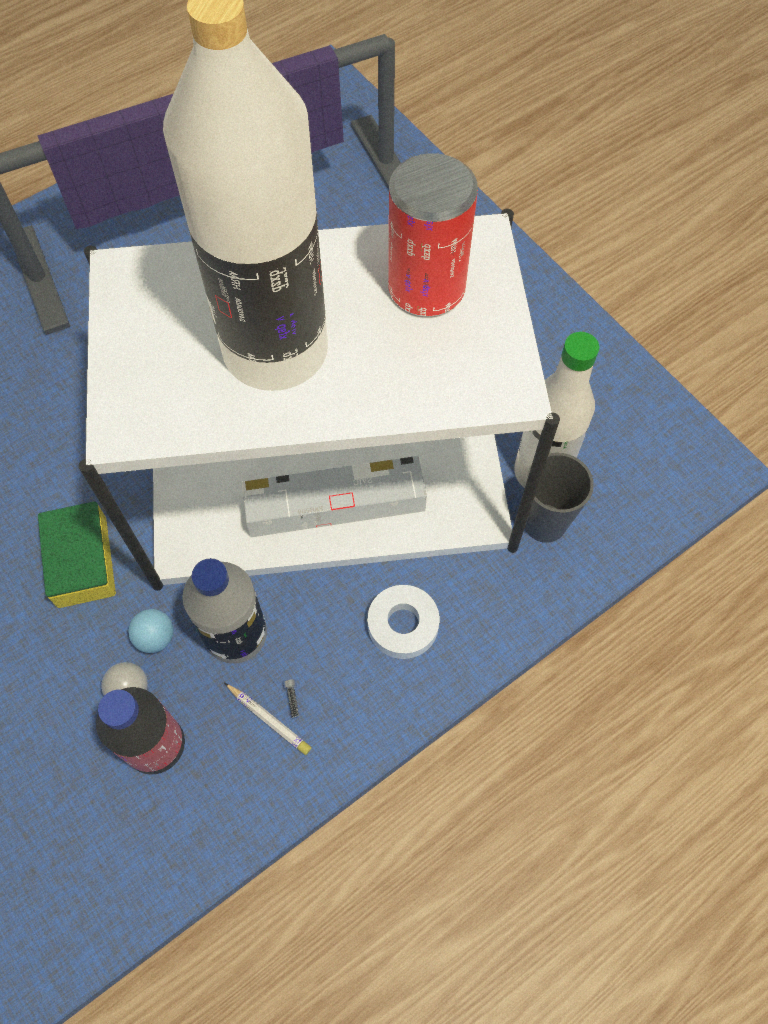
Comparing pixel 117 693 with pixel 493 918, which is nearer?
pixel 117 693

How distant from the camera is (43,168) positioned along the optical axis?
230.4cm

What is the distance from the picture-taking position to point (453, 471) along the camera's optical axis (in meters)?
1.018

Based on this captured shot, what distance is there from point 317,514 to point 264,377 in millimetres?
235

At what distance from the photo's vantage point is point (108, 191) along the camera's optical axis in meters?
1.054

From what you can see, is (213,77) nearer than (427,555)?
Yes

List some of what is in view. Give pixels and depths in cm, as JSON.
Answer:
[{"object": "sponge", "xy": [76, 555], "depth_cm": 95.1}]

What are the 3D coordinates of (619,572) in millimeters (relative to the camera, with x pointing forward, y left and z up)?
(985, -243, -63)

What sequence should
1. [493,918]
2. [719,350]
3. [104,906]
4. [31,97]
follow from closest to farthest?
[104,906]
[493,918]
[719,350]
[31,97]

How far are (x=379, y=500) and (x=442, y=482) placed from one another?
8.6 centimetres

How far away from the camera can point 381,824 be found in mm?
1658

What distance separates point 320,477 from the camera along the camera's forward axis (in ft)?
3.191

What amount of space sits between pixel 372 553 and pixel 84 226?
0.500 m

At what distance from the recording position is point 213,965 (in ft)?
5.128

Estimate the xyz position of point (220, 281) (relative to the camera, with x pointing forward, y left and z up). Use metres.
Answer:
(0.656, 0.112, 0.159)

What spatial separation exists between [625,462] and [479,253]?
325mm

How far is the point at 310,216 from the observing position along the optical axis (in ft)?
2.071

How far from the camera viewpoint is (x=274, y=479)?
971mm
